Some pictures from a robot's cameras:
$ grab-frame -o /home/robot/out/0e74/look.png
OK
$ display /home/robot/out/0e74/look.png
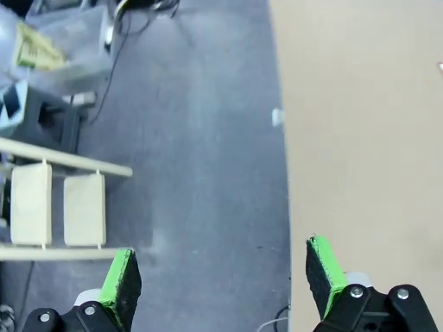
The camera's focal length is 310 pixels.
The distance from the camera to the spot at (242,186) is 1.29 m.
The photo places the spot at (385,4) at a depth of 0.44 m.
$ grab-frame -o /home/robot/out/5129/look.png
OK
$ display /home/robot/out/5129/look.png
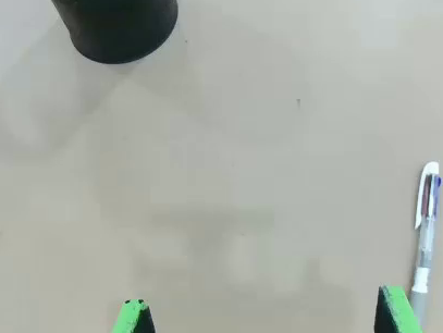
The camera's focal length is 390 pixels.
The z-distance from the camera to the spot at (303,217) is 0.25 m.
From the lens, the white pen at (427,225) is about 0.25 m away.
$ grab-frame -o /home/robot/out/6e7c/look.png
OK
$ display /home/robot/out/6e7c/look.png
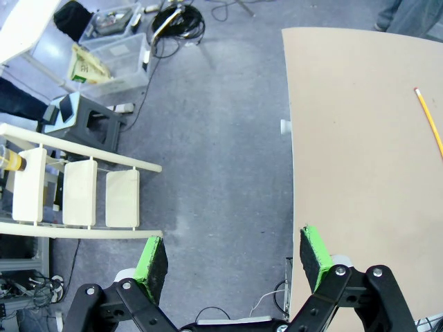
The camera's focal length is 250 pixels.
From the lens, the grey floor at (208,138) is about 1.39 m away.
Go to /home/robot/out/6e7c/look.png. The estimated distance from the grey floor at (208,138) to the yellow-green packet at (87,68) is 1.02 m.
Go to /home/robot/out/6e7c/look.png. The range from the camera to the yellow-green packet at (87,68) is 1.48 m.
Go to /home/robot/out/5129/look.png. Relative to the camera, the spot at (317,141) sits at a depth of 0.26 m.
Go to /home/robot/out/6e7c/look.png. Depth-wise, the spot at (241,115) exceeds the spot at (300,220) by 0.99 m.
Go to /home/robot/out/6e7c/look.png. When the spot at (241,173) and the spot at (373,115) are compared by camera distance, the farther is the spot at (241,173).
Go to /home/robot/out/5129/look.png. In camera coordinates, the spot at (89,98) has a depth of 0.26 m.
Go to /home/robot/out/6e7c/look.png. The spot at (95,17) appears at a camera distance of 1.77 m.
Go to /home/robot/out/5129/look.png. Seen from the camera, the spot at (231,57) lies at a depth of 0.27 m.
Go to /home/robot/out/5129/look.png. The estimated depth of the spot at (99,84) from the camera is 0.26 m.
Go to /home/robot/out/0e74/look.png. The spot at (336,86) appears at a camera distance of 0.43 m.
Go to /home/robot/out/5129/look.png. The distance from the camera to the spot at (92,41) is 0.24 m.
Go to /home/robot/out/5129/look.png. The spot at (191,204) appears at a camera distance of 0.25 m.
